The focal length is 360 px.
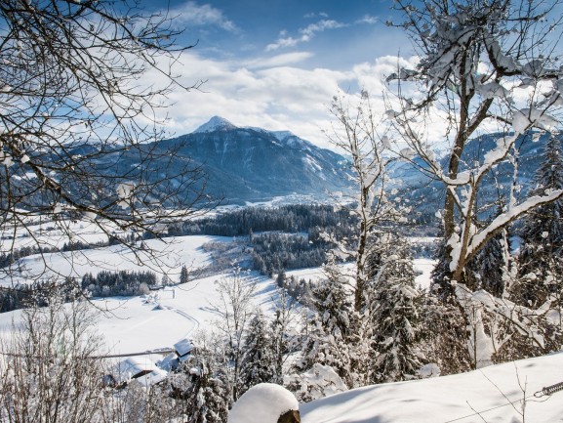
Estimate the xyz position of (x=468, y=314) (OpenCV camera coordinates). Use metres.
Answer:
(2.70, 1.48, 5.26)

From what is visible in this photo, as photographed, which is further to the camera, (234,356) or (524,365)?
(234,356)

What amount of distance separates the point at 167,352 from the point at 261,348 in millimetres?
35454

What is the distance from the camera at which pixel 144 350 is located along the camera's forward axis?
54412 millimetres

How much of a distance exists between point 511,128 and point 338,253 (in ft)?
19.8

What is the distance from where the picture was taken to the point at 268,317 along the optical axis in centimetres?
2174

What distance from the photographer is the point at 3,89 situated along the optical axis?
254 centimetres

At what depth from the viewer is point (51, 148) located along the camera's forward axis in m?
2.54

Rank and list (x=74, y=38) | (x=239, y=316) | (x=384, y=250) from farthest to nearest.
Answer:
(x=239, y=316) → (x=384, y=250) → (x=74, y=38)

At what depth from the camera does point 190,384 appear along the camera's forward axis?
59.1 ft

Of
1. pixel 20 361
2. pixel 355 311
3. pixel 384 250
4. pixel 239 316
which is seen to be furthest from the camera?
pixel 239 316

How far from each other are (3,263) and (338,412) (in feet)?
9.24

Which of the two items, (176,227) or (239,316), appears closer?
(176,227)

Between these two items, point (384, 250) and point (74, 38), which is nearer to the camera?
point (74, 38)

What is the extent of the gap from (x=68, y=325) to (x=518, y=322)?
14.4 metres

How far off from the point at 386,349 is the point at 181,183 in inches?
509

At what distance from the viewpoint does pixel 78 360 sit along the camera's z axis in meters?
5.96

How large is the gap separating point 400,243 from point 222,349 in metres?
11.7

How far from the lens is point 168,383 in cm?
2187

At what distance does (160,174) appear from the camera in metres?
3.10

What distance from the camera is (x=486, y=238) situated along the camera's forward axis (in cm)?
452

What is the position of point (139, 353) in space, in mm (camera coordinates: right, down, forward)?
(-20306, 20153, 51229)

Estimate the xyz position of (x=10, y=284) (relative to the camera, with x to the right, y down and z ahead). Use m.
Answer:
(-2.19, 0.59, 2.89)
